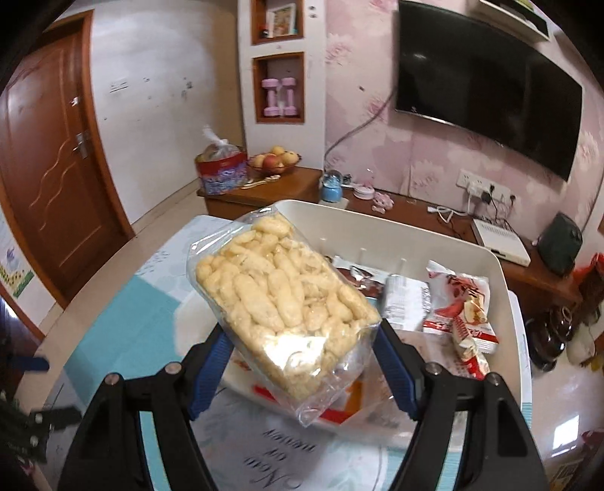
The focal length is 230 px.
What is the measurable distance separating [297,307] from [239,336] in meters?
0.03

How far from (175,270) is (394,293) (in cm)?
33.0

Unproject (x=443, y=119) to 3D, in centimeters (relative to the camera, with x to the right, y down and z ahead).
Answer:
(63.5, -63.6, 75.2)

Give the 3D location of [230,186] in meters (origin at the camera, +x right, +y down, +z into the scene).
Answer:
(-0.310, -0.313, 0.916)

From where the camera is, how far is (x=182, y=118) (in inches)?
64.95

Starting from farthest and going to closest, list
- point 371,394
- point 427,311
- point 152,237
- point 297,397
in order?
point 152,237 → point 427,311 → point 371,394 → point 297,397

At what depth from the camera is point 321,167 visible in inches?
44.64

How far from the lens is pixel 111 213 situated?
55.56 inches

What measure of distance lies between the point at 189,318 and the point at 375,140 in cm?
115.6

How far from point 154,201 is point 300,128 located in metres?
1.52

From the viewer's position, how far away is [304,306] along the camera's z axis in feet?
0.32

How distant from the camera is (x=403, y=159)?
101.7cm

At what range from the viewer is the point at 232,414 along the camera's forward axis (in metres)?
0.19

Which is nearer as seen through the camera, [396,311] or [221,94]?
[396,311]

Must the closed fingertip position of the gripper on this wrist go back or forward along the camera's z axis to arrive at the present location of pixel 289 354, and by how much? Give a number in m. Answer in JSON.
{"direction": "back", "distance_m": 0.045}

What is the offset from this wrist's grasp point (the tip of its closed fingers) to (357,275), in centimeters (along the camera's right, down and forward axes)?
(7.2, -1.6, 17.7)

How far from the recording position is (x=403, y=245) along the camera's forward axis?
0.28 meters

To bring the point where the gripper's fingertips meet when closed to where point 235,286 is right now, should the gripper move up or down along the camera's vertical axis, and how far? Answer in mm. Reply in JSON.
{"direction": "up", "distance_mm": 25}

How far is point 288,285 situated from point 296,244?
0.03 m

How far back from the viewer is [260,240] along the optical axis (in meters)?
0.12

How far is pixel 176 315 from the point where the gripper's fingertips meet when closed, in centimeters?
12.3

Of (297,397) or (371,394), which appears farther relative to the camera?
(371,394)

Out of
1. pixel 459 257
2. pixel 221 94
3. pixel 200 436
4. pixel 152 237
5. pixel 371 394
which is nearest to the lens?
pixel 371 394

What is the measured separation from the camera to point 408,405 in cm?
6.1

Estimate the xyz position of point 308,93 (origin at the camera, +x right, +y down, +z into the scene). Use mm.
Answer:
(27, -791, 886)

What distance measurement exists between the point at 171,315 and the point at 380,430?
0.29m

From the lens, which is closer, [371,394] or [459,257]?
[371,394]
